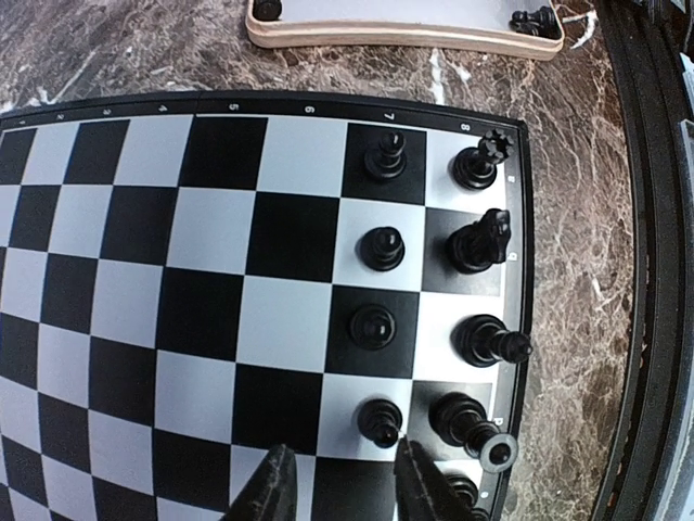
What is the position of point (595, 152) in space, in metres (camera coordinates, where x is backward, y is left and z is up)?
(-0.156, -0.134, 0.057)

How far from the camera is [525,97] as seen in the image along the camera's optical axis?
6.28 inches

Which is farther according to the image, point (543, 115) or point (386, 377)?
point (543, 115)

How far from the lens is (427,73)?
6.32 inches

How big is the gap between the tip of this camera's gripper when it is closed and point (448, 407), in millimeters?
45

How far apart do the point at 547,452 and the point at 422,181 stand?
0.134 meters

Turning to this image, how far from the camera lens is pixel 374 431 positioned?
115 mm

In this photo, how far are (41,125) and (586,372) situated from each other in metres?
0.295

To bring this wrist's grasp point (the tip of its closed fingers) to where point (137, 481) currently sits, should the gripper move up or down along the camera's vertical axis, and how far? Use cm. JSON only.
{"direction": "down", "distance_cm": 3.6}

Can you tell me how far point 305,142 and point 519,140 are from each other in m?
0.089

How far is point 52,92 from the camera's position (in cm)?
16.1

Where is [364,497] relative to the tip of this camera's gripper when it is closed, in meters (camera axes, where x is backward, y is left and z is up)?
(-0.027, -0.008, -0.034)

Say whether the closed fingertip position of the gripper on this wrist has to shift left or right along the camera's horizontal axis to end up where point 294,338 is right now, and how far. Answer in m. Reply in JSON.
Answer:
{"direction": "left", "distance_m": 0.018}

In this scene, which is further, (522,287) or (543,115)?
(543,115)

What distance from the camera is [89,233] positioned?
132 mm

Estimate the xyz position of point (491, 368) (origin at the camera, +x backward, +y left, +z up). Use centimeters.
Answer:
(-12.6, -5.7, -3.9)

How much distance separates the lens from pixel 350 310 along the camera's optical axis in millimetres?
129

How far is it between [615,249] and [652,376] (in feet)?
0.237

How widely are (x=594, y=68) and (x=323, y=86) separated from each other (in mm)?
162

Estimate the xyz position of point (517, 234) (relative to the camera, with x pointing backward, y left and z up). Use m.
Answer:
(-0.133, -0.070, 0.010)

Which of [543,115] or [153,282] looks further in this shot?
[543,115]

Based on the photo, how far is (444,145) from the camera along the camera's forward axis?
138mm

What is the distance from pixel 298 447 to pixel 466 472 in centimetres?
6.5

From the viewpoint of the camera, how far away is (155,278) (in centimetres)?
13.0

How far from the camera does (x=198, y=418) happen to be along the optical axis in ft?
0.405
